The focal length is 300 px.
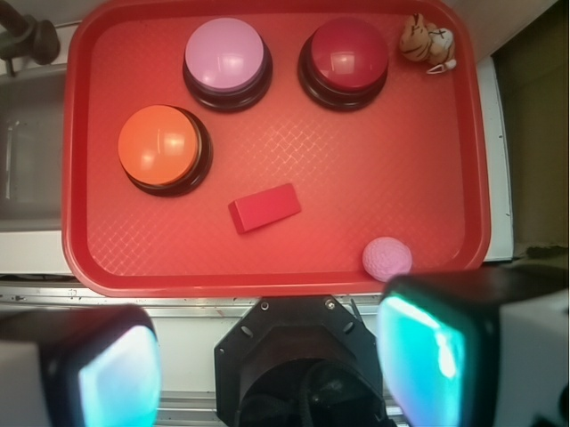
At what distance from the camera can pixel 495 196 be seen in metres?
0.306

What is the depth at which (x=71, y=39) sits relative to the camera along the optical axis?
0.294 metres

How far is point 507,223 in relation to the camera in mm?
305

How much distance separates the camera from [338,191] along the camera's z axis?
0.302m

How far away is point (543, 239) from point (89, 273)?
0.456 metres

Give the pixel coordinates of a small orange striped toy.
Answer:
[426, 41]

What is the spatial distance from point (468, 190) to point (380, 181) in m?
0.093

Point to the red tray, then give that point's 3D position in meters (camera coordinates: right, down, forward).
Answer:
(294, 276), at (0.023, 0.058, 0.292)

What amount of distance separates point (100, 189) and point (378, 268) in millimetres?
290

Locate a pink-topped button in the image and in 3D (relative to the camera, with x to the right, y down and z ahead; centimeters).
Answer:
(226, 60), at (-4.1, -14.7, 27.0)

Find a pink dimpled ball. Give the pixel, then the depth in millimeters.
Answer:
(386, 258), 271 millimeters

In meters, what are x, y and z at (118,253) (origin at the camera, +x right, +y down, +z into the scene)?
(-0.157, 0.036, 0.297)

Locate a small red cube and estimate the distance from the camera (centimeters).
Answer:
[264,207], 29.2 centimeters

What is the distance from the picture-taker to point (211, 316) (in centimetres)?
30.1

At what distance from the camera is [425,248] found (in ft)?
0.980

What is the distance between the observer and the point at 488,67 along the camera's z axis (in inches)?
12.10

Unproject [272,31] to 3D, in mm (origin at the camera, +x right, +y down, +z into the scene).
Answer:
(2, -203, 312)

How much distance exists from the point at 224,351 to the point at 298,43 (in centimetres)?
32.7

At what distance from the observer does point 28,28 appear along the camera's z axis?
0.911ft

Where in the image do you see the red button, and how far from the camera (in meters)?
(343, 60), 0.272 meters
